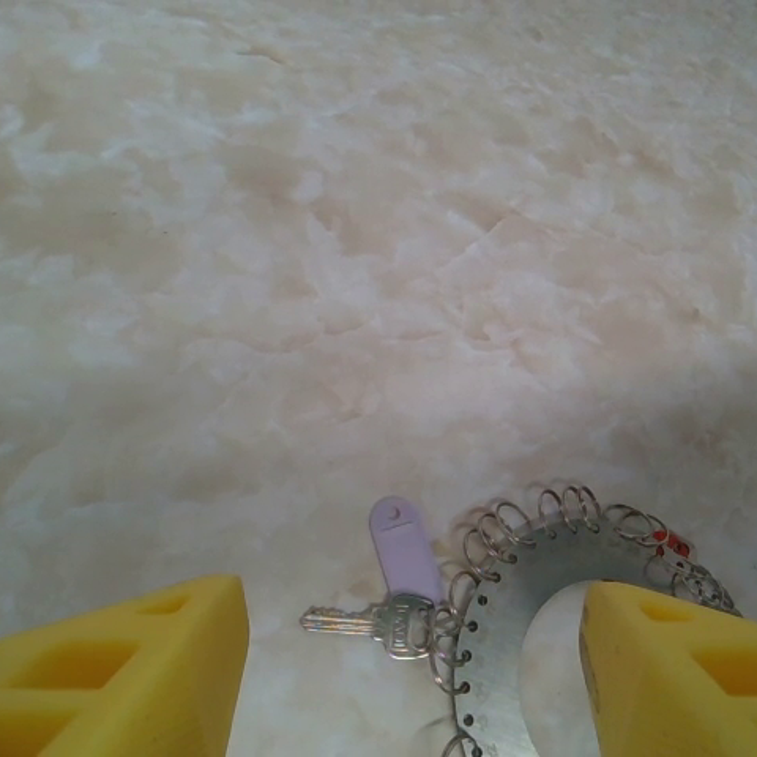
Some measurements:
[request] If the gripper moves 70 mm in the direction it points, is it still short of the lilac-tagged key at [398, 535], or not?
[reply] Yes
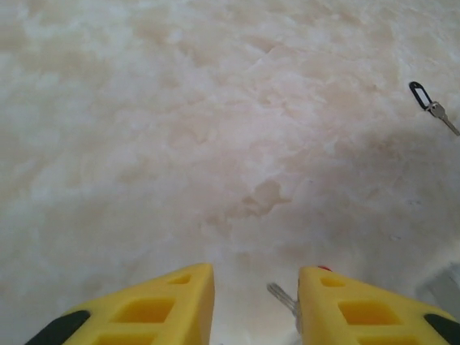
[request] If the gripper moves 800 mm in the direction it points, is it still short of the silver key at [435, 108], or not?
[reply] No
